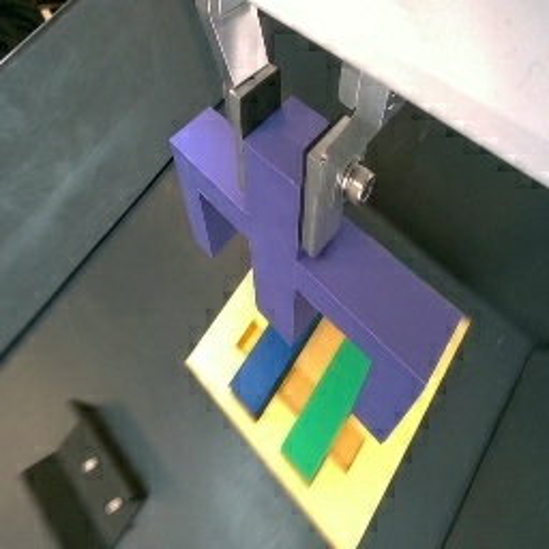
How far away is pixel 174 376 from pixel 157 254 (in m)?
0.14

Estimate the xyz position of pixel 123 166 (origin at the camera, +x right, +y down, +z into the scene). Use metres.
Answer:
(-0.227, -0.127, 0.521)

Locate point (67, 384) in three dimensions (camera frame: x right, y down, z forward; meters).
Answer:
(-0.275, 0.114, 0.454)

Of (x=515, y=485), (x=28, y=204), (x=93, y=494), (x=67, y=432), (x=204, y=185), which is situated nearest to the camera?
(x=204, y=185)

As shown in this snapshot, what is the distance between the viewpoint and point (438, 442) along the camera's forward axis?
15.40 inches

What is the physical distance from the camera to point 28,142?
1.515 feet

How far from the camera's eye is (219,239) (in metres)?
0.22

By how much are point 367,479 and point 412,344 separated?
0.26 m

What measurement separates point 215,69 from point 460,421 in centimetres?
54.0

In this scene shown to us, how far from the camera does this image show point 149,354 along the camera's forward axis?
456 mm

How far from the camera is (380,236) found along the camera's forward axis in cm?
47.9

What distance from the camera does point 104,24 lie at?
490mm

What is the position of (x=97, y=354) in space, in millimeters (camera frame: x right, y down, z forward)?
(-238, 85, 463)

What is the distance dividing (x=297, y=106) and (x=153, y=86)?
47.0 cm

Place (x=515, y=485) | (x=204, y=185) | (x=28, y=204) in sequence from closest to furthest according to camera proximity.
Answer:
(x=204, y=185) < (x=515, y=485) < (x=28, y=204)

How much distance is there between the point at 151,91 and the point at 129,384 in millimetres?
341

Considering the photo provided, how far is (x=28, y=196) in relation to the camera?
1.535 ft

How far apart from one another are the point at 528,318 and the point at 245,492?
0.37 m

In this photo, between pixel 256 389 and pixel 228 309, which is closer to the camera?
pixel 256 389

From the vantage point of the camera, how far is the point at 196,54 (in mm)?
557

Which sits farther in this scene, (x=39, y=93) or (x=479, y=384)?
(x=39, y=93)

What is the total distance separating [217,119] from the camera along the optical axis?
0.602 feet
